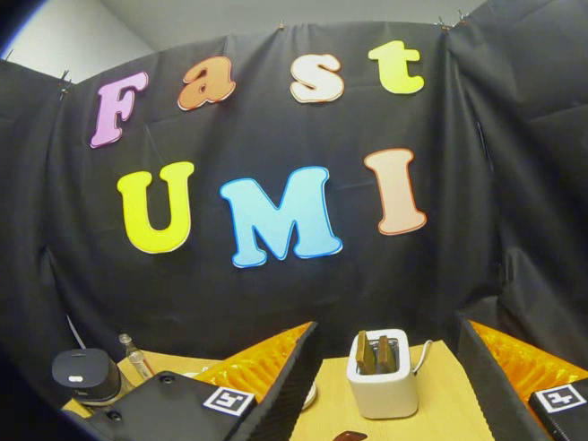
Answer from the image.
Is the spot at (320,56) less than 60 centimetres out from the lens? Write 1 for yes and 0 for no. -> 0
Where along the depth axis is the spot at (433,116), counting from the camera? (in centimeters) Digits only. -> 89.9
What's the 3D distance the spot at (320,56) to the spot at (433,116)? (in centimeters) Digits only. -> 52.2
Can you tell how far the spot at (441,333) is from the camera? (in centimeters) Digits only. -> 84.8
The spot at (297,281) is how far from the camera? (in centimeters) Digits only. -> 90.8
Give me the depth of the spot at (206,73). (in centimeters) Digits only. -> 97.0
